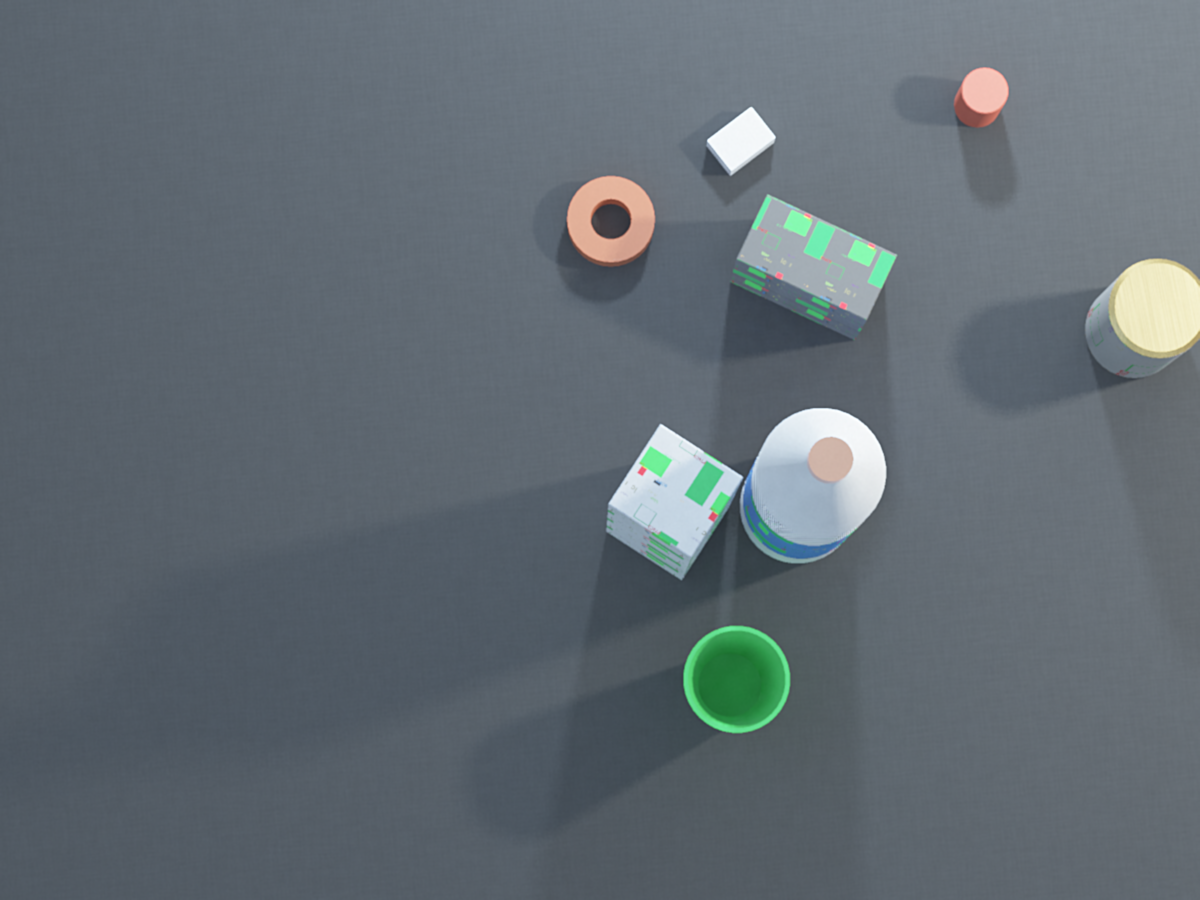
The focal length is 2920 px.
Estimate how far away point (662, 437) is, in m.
2.038
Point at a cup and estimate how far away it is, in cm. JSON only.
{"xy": [736, 679], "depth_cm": 222.0}
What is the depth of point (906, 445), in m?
2.247
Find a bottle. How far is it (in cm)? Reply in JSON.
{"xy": [812, 485], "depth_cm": 195.9}
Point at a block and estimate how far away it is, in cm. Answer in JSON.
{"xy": [740, 141], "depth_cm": 225.6}
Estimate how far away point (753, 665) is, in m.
2.222
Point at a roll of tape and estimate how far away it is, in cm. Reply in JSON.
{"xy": [620, 197], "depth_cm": 224.9}
